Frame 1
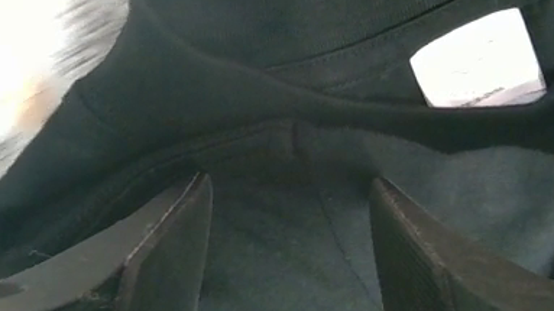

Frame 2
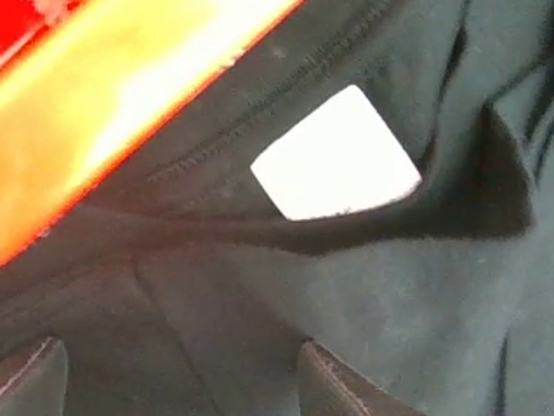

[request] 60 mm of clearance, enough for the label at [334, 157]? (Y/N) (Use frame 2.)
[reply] Y
